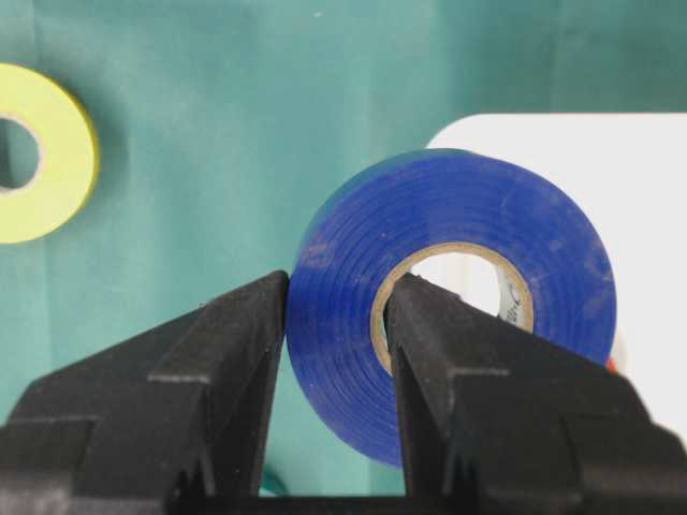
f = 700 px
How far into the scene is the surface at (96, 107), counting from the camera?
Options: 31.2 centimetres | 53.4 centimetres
31.2 centimetres
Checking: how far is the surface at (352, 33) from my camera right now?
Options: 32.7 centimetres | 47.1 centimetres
32.7 centimetres
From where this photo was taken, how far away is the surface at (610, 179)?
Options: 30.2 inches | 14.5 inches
14.5 inches
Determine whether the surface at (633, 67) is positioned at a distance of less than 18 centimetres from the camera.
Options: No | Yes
No
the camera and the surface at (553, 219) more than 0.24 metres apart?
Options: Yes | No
No
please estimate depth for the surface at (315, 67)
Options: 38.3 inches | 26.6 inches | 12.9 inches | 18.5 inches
12.9 inches
